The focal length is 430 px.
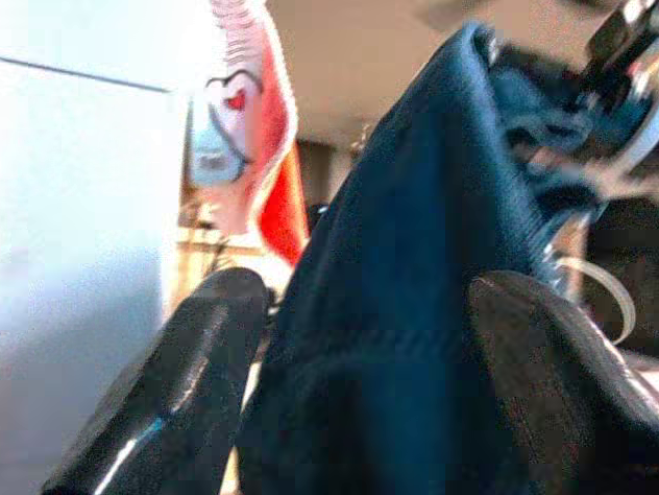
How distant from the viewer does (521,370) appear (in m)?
0.078

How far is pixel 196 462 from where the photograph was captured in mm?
65

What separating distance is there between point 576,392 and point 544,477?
0.057 feet

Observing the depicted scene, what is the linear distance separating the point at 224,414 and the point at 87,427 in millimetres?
23

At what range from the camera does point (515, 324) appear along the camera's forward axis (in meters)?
0.081

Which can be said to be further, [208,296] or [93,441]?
[208,296]

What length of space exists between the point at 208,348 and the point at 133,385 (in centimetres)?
1.1

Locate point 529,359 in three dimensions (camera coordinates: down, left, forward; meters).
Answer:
(0.020, -0.036, 0.075)

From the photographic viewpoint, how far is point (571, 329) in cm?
6.9

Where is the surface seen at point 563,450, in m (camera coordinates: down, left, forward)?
(0.031, -0.036, 0.064)

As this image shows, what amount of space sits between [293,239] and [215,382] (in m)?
0.405

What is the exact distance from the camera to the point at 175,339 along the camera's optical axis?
0.223 feet

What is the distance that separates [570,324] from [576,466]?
0.022 meters

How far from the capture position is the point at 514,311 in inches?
3.20

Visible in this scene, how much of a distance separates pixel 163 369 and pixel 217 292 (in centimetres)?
2.1

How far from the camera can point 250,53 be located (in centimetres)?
41.0

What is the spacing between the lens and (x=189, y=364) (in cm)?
6.3

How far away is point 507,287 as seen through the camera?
88mm

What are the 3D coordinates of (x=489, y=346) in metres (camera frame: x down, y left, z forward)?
(0.021, -0.035, 0.091)
